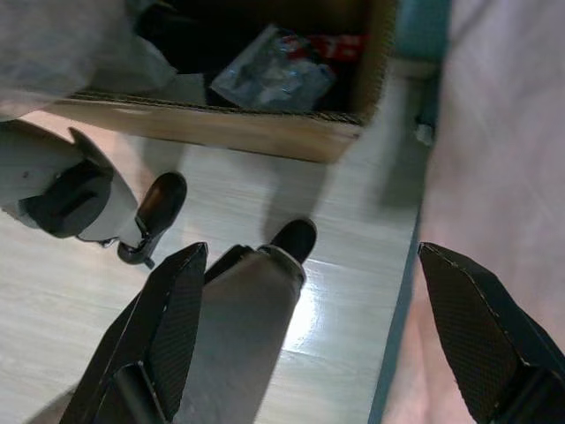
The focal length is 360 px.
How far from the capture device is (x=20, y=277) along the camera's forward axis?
734mm

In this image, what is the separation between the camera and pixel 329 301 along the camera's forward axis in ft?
2.18

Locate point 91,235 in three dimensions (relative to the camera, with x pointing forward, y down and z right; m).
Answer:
(0.379, 0.029, -0.203)

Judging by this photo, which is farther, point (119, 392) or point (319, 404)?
point (319, 404)

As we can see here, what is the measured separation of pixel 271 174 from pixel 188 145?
165 millimetres

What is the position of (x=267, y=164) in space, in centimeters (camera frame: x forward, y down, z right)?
(64.9, -7.8, -2.7)

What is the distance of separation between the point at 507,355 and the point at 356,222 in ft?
1.90

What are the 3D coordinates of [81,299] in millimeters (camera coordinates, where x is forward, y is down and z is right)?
(730, 188, -412)

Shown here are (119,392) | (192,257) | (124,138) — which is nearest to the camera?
(119,392)

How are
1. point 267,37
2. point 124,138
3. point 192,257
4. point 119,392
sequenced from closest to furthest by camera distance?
point 119,392 < point 192,257 < point 267,37 < point 124,138

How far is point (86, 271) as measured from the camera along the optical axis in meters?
0.72

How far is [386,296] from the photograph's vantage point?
25.54 inches

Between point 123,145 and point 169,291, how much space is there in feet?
2.21

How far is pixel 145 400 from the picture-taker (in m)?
0.07

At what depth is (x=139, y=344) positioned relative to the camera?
69 mm

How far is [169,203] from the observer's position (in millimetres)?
602

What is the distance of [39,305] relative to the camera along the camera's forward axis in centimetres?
74.2

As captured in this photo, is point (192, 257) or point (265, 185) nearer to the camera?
point (192, 257)

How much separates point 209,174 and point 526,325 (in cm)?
62.8

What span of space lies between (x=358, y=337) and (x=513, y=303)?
0.63 m

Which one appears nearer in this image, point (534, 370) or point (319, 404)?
point (534, 370)

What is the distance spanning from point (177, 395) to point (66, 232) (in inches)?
11.83

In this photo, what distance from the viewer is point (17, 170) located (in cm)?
27.3
